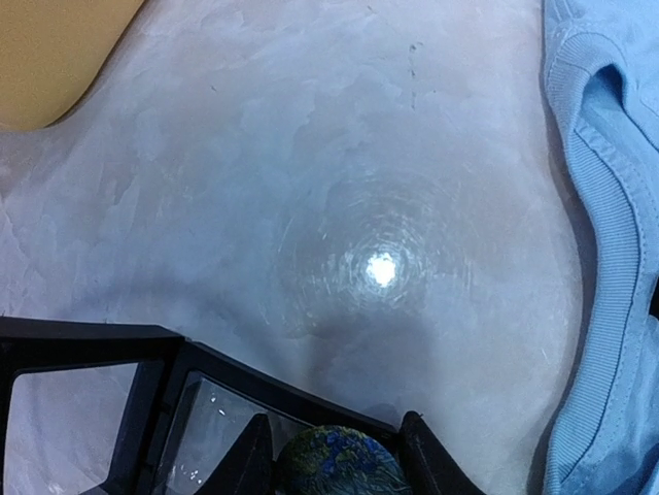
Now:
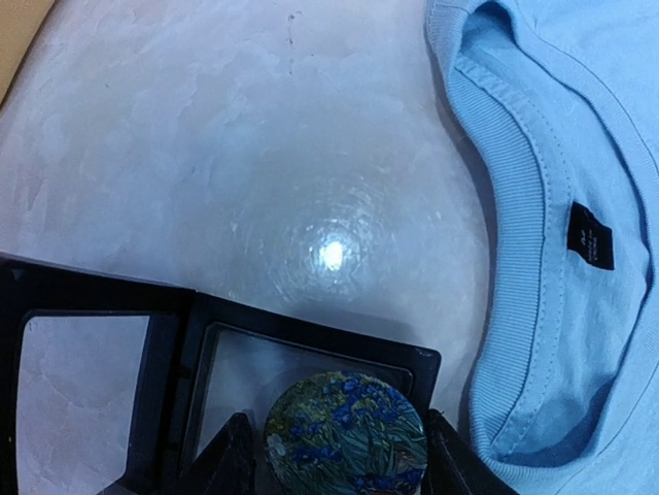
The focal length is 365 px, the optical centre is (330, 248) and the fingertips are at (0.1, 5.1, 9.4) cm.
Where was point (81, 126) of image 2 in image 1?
[182, 126]
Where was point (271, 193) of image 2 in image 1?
[386, 228]
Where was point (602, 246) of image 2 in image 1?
out of view
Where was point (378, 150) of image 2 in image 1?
[492, 199]
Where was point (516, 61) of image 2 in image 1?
[621, 124]
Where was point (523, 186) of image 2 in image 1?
[623, 252]
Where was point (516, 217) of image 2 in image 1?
[613, 281]
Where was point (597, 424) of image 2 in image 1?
[648, 480]
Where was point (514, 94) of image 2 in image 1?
[621, 160]
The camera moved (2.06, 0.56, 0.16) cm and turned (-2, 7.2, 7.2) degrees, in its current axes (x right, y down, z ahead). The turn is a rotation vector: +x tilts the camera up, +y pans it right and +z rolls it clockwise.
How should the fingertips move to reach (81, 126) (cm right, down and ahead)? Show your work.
In image 1: (182, 126)
Lens distortion: too large to triangulate
Estimated depth ≈ 11.5 cm
Right of the camera ≈ -9.8 cm
Down from the camera ≈ -4.8 cm
Offset = (right, down, depth) - fingertips = (-9.8, -4.8, 11.5) - (0.1, 5.1, 9.4) = (-9.9, -9.9, 2.1) cm
Between the fingers? no
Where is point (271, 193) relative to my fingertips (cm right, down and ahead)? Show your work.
In image 1: (386, 228)
Lens distortion: small
Without the rotation = (386, 228) rotated by (2, -7.2, -7.2) degrees = (336, 212)
Disparity in x = 336 - 271 = 65 px
Pixels from centre = 336 - 330 = 6 px
Depth = (focal length × move right - pixels from centre × move ahead) / disparity = (365 × 2.06 - 6 × 0.16) / 65 = (751.9 - 0.96) / 65 = 750.94 / 65 = 11.6 cm
Right of the camera = (x - centre x) × depth / focal length = (271 - 330) × 11.6 / 365 = -1.9 cm
Down from the camera = (y - centre y) × depth / focal length = (193 - 248) × 11.6 / 365 = -1.7 cm
Offset = (right, down, depth) - fingertips = (-1.9, -1.7, 11.6) - (0.1, 5.1, 9.4) = (-2.0, -6.8, 2.2) cm
Between the fingers? no
